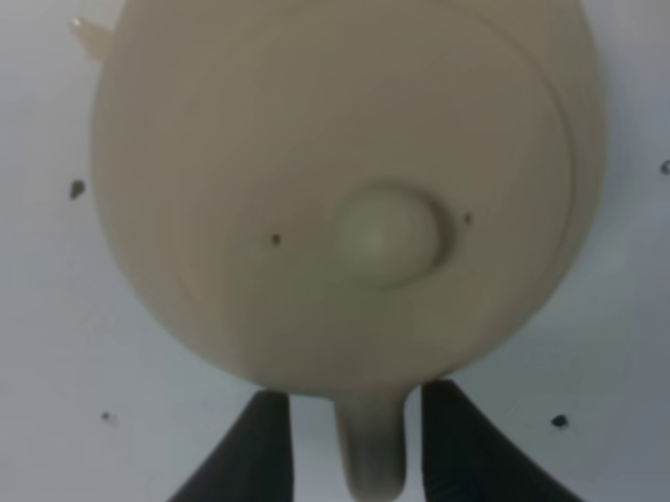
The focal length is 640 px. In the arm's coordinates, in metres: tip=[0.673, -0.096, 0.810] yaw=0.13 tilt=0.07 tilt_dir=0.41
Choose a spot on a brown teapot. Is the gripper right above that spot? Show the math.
Brown teapot: at (345, 188)
Where the gripper would land: (350, 410)
Gap right in the image ≈ -0.001 m
Gap up in the image ≈ 0.044 m
Image right, in the arm's axes = (cos(yaw), sin(yaw)) = (cos(0.13), sin(0.13)) = (0.992, 0.130)
Image up, in the arm's axes = (-sin(yaw), cos(yaw)) = (-0.130, 0.992)
Move = gap right × image right + gap up × image up = -0.001 × (0.992, 0.130) + 0.044 × (-0.130, 0.992) = (-0.007, 0.044) m
New position = tip + move = (0.673, -0.096) + (-0.007, 0.044) = (0.666, -0.052) m
Length of the move = √((-0.007)² + 0.044²) = 0.045 m
Lined up (within 0.02 m)? 0.045 ≥ 0.02, so no
